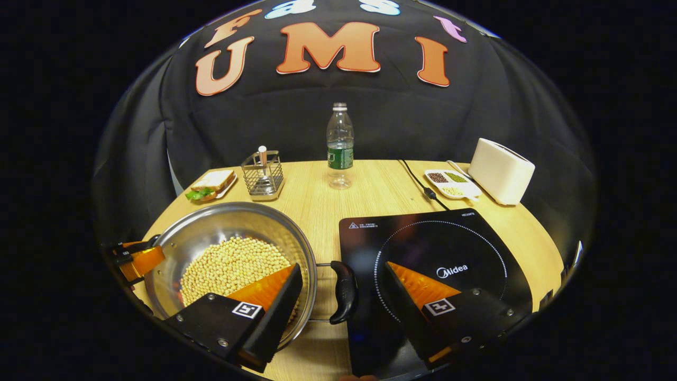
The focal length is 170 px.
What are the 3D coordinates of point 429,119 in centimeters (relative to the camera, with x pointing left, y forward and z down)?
(-35.9, 54.7, -33.9)

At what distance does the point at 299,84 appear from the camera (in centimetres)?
45.2

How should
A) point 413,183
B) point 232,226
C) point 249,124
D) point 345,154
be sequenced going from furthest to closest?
point 249,124
point 413,183
point 345,154
point 232,226

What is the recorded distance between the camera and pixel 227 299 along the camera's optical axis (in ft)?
0.219

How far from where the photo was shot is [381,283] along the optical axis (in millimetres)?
165

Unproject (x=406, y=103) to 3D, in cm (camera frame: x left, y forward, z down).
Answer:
(-25.2, 51.0, -38.5)

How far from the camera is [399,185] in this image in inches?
17.36

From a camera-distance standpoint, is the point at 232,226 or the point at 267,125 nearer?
the point at 232,226

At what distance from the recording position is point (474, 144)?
0.602 metres

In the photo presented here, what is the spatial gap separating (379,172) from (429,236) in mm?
322

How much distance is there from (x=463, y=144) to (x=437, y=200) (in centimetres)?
53.6

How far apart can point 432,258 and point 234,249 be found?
303mm

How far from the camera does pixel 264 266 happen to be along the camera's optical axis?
8.16 inches

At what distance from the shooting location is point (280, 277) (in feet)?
0.394

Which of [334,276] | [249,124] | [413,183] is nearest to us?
[334,276]

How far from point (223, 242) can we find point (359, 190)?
13.17 inches

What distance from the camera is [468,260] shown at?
17.4cm

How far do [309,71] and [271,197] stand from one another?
0.487m

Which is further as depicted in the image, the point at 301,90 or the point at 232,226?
the point at 301,90

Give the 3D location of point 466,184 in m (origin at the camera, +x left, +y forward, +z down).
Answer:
(-0.382, 0.403, -0.034)

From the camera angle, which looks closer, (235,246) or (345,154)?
(235,246)

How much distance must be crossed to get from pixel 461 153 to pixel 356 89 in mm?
584

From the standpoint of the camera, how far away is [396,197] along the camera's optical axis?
395mm
